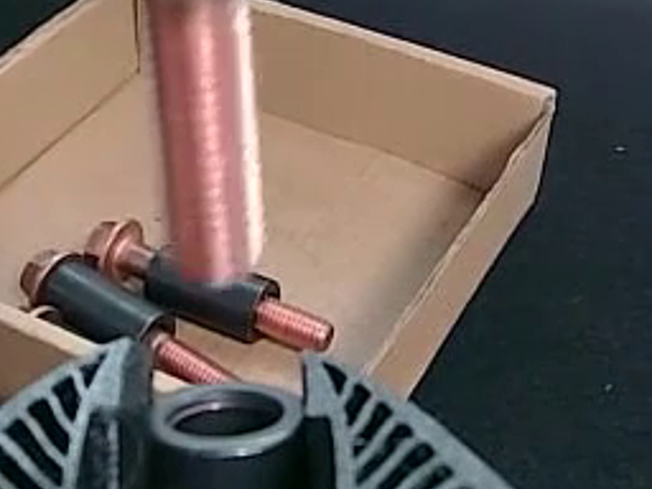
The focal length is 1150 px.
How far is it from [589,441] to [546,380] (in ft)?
0.075

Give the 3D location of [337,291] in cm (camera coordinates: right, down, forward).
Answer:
(0.3, 1.4, 34.4)

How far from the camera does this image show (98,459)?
0.387 feet

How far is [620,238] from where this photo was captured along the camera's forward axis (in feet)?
1.225

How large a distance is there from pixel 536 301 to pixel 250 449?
0.238 m

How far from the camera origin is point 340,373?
0.421 ft

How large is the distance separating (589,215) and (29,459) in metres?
0.295

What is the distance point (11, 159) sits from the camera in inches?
14.54

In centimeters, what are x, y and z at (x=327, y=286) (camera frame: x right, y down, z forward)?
(0.0, 1.3, 34.5)

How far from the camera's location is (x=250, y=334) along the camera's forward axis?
1.074 feet

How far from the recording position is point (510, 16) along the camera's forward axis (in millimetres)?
477

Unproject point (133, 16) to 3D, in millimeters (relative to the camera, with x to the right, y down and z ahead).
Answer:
(-68, -81, 403)

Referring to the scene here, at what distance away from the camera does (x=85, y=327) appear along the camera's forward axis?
1.060 feet

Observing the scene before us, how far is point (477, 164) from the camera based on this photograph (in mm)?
377

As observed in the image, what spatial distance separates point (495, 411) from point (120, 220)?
12.4 centimetres

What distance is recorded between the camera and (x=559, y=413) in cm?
31.6

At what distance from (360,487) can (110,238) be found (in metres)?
0.245

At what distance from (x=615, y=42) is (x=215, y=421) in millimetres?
370
